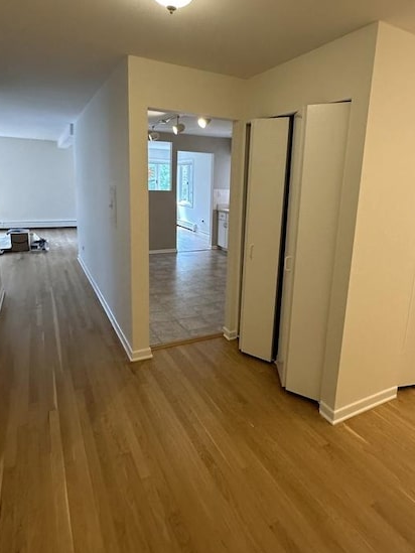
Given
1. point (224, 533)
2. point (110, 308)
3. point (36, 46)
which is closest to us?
point (224, 533)

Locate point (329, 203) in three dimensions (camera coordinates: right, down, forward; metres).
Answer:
(0.83, -0.50, 2.18)

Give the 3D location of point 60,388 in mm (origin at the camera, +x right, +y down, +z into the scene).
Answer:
(-1116, 841, 2759)

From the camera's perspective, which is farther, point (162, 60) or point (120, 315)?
point (120, 315)

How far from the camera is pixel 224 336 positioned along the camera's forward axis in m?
3.62

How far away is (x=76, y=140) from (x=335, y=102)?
481cm

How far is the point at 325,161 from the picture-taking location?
2.15 m

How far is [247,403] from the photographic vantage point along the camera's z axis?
8.44 feet

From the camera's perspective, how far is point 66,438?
2246 millimetres

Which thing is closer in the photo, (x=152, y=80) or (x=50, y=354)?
(x=152, y=80)

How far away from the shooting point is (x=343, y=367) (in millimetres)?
2289

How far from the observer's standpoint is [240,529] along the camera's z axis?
1.68m

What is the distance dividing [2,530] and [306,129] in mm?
2723

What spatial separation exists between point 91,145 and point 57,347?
8.34 ft

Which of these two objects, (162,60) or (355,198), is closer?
(355,198)

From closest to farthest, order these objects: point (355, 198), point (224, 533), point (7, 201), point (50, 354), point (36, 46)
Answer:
point (224, 533)
point (355, 198)
point (36, 46)
point (50, 354)
point (7, 201)

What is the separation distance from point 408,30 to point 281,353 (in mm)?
2370

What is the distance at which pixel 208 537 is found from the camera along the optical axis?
1.64 metres

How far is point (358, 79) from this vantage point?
1.87 m

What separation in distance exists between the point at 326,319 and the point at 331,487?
0.98m

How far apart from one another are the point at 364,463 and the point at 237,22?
8.90ft

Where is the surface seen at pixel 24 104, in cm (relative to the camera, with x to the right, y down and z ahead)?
(-250, -241, 466)

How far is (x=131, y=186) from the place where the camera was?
107 inches
